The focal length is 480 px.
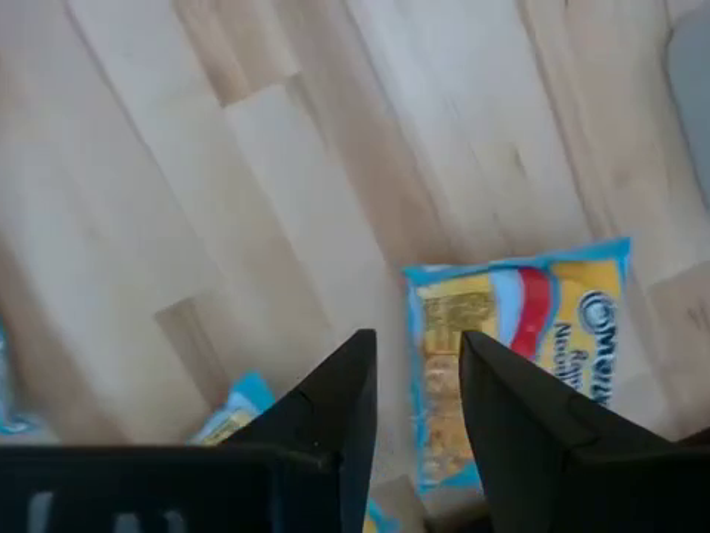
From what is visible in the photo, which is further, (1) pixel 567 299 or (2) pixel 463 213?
(2) pixel 463 213

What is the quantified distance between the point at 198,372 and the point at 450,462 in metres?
0.153

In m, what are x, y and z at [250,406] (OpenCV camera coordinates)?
(-0.055, 0.074, 0.255)

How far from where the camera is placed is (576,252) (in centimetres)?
23.4

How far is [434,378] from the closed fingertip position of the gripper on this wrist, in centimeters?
14.2

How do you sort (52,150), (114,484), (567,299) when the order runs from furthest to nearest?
(52,150) > (567,299) > (114,484)

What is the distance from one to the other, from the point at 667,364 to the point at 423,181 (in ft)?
0.605

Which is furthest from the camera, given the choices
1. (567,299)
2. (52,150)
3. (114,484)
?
(52,150)

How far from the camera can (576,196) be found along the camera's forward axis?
256 millimetres

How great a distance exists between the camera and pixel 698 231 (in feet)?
0.846

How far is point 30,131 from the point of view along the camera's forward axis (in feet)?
0.821

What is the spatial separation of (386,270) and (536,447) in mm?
204

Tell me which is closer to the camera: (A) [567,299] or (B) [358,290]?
(A) [567,299]

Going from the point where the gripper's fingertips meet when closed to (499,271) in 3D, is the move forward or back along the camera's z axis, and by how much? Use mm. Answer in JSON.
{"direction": "forward", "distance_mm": 120}

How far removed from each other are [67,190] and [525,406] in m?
0.265

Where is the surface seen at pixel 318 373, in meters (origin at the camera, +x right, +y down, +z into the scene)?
(-0.006, 0.018, 0.081)

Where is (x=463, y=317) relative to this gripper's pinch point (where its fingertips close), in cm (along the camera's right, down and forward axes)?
(3.7, 0.5, 11.9)

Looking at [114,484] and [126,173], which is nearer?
[114,484]

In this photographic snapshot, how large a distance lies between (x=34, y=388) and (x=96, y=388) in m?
0.036

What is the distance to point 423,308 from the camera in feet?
0.756

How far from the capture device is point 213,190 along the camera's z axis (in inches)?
10.15

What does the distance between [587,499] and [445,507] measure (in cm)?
28.4

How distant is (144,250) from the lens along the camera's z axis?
26.6 centimetres

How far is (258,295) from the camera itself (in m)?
0.272

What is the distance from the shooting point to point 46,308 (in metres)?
0.273

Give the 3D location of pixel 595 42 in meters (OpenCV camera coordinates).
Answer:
(0.123, -0.114, 0.238)

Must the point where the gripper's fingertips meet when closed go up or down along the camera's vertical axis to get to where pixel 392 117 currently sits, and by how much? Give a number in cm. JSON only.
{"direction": "up", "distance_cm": 9.7}
